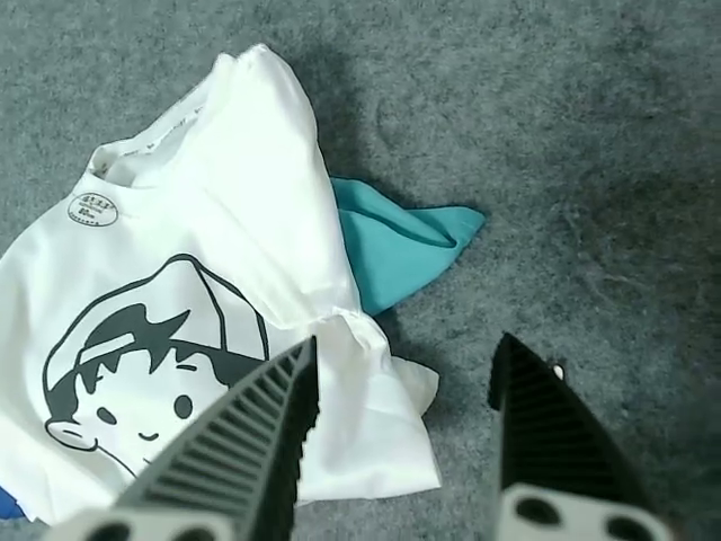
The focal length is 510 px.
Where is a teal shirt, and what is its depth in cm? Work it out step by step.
Position in the image: (400, 249)
Edges: (379, 314), (405, 209)
Apparent size = sqrt((405 - 379)^2 + (314 - 209)^2) = 108 px
Actual size ≈ 5.9 cm
Depth = focal length * actual size / apparent size = 510 * 5.9 / 108 = 27.9 cm
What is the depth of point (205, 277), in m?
0.270
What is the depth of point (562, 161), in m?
0.266
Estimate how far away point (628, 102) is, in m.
0.259
